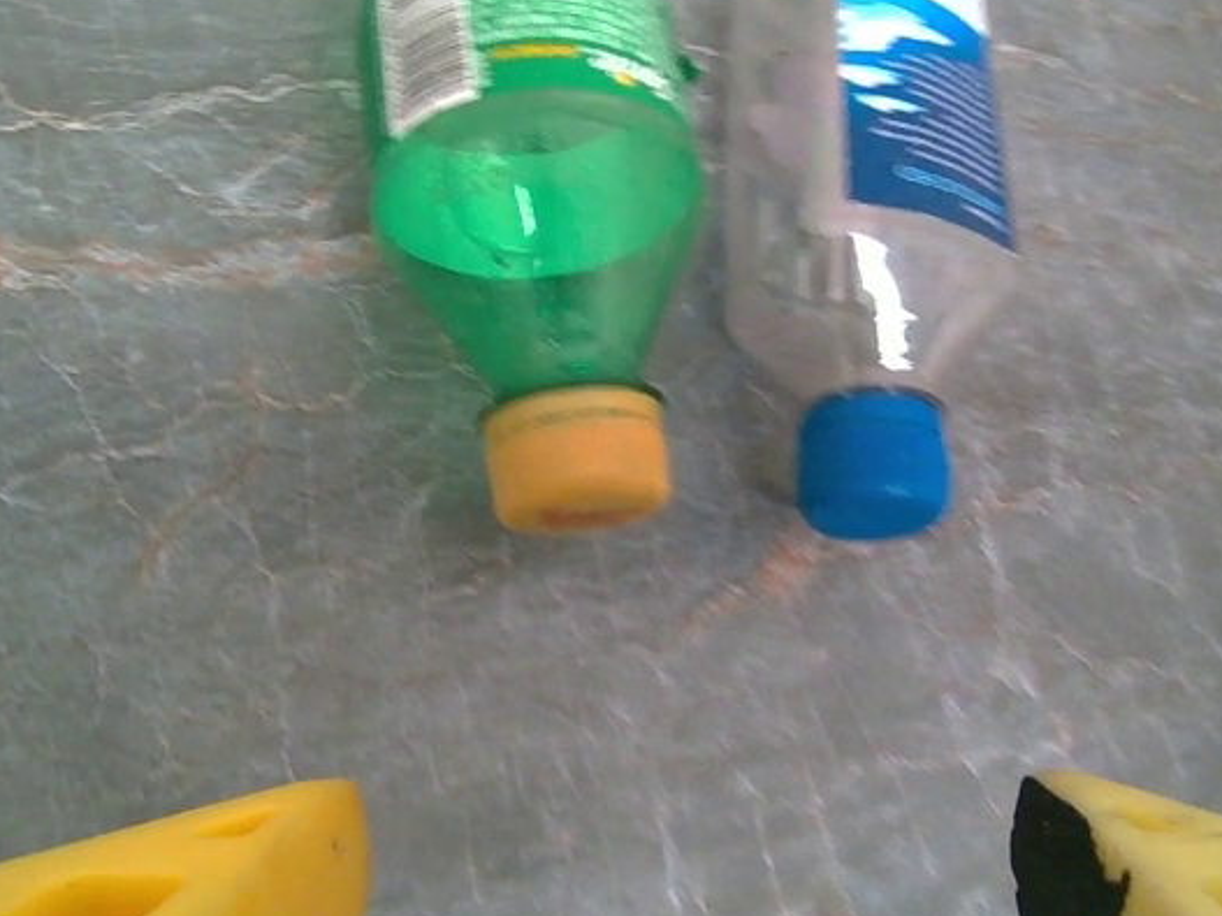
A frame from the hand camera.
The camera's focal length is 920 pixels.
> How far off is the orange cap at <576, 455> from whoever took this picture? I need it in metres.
0.147 m
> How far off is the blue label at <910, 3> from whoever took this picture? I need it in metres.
0.196 m
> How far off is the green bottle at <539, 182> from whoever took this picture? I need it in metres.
0.147 m
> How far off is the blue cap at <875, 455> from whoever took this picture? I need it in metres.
0.172 m
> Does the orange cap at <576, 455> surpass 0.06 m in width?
Nope
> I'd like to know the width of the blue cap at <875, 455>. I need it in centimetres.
2.9 cm
